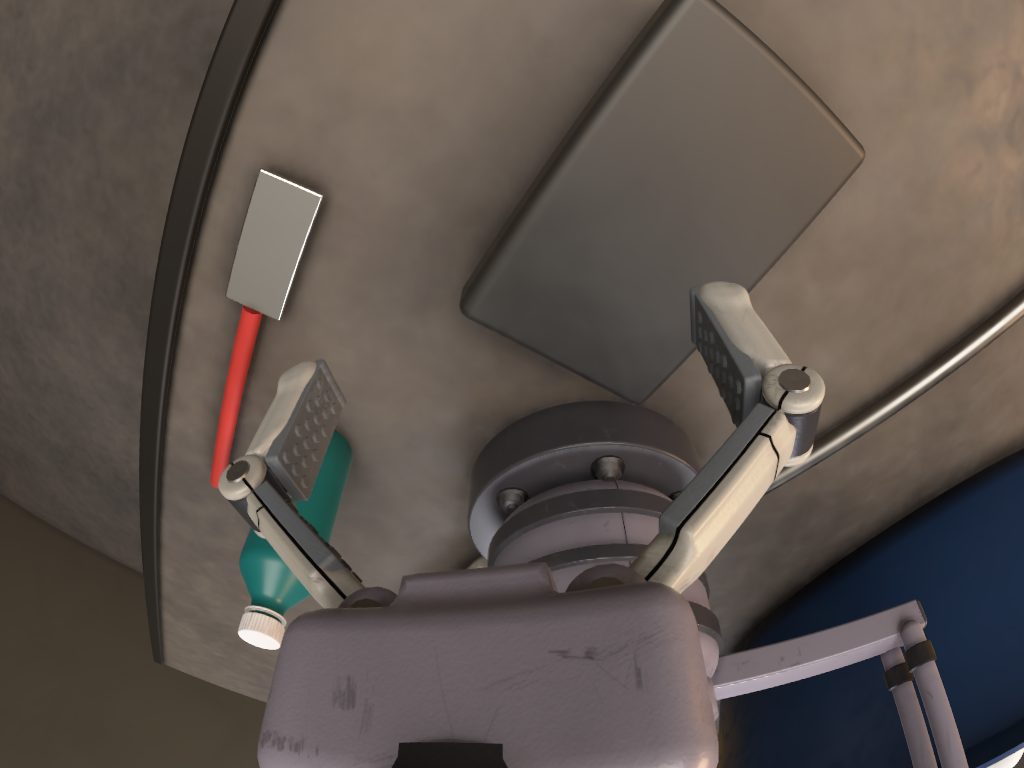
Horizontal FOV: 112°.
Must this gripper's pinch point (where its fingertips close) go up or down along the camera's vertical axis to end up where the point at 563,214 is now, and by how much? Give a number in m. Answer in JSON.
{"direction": "up", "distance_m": 0.076}

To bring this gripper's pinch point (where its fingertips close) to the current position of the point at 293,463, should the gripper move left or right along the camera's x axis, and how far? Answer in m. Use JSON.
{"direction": "left", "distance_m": 0.047}

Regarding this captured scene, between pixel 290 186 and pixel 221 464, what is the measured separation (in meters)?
0.28

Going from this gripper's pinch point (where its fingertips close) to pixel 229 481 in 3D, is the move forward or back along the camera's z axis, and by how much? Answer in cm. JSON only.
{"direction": "back", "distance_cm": 3.1}

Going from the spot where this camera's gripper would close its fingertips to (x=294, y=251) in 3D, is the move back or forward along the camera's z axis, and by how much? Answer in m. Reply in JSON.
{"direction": "forward", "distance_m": 0.174}

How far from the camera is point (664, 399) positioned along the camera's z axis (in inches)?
15.44

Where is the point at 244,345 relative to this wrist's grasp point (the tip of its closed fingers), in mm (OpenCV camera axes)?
(-190, -18, 214)

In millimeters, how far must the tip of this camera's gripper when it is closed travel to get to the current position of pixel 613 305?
174

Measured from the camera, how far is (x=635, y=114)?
0.729 ft

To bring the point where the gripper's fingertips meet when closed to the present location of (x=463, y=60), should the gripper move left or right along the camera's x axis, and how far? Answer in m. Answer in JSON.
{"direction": "left", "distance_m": 0.024}

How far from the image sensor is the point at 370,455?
1.422 ft

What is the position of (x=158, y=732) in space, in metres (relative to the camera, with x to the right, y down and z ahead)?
(-1.611, 1.588, 1.633)

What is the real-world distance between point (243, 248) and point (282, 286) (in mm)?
37

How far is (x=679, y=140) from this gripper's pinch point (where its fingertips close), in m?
0.17

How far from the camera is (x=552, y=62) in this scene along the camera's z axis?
0.24 metres

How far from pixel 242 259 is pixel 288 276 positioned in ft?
0.11

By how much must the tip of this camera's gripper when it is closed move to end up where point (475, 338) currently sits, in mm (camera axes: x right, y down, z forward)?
(-23, -22, 229)

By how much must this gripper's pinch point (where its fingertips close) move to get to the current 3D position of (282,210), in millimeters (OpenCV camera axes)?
(-137, -95, 156)

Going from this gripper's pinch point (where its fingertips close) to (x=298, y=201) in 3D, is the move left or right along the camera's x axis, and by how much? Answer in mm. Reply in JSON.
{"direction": "left", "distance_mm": 125}

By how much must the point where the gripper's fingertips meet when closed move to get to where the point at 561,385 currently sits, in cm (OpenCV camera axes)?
(3.8, 1.1, 25.5)
